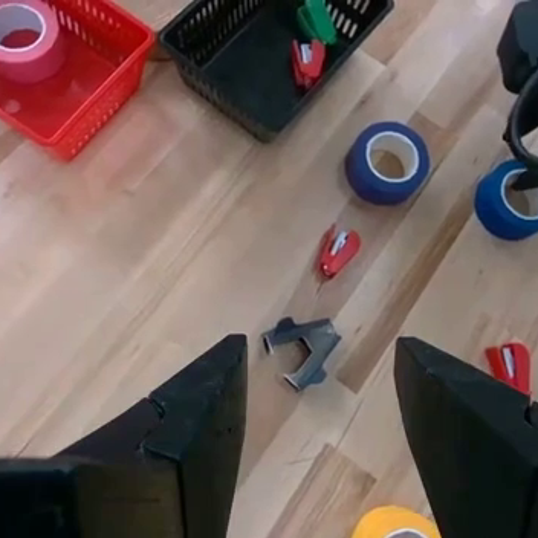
Please work out how wide the blue tape roll at (390, 136) is. No need to be exact.
About 7 centimeters
distance from the blue tape roll at (390, 136) to the pink tape roll at (17, 38)? No need to be exact.
About 31 centimeters
What's the depth to the blue tape roll at (390, 136)? No need to be exact.
About 41 centimeters
